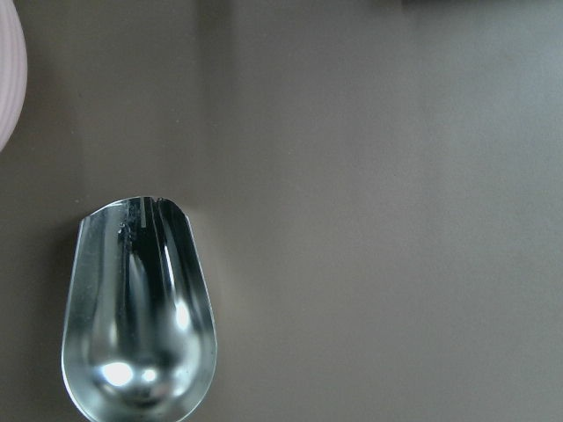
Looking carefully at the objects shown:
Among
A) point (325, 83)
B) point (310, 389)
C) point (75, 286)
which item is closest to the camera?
point (75, 286)

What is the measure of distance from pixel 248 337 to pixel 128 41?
8.84 inches

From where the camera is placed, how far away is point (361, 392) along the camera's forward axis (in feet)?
1.015

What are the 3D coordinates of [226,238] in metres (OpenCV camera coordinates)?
(-0.040, 0.021, 0.293)

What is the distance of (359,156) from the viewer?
11.44 inches

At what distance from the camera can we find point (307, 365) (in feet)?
1.002

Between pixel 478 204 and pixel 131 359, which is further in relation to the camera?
pixel 478 204

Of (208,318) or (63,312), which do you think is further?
(63,312)

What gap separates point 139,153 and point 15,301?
5.48 inches

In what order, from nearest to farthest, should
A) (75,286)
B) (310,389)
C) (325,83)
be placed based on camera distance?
1. (75,286)
2. (325,83)
3. (310,389)

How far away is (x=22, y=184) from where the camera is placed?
0.925 ft

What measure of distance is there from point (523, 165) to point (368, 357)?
0.598 ft

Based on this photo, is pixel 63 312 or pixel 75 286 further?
pixel 63 312

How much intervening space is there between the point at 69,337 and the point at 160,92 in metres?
0.171

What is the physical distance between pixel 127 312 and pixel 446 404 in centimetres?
24.8

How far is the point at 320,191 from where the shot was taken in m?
0.292

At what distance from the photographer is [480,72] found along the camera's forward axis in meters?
0.288

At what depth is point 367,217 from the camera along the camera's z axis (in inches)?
11.63

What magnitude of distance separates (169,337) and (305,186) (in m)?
0.139

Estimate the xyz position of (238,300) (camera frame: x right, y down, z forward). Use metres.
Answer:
(-0.032, 0.067, 0.299)

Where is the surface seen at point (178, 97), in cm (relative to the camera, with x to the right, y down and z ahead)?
(-7.2, -7.8, 28.1)

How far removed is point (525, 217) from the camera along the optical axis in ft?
0.987

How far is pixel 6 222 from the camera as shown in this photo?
28.4 centimetres
